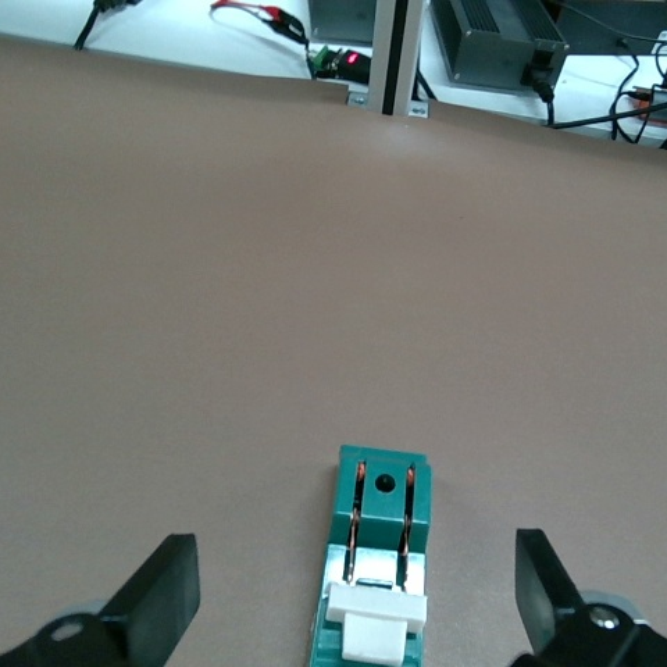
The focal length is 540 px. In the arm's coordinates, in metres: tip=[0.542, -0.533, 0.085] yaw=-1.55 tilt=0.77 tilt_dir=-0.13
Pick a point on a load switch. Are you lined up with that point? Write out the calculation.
Load switch: pixel (374, 563)
Spot straight below the gripper: (348, 584)
Error right in the picture ≈ 0.010 m
Error up in the picture ≈ 0.011 m
Picture right, in the arm's axes = (cos(yaw), sin(yaw)) = (cos(-1.55), sin(-1.55)) = (0.021, -1.000)
Picture up, in the arm's axes = (-sin(yaw), cos(yaw)) = (1.000, 0.021)
Move = error right * picture right + error up * picture up = 0.010 * (0.021, -1.000) + 0.011 * (1.000, 0.021) = (0.011, -0.010) m
Target = tip + move = (0.542, -0.533) + (0.011, -0.010) = (0.553, -0.543) m
Distance to move = sqrt(0.011^2 + (-0.010)^2) = 0.015 m
Lined up (within 0.02 m)? 0.015 < 0.02, so yes
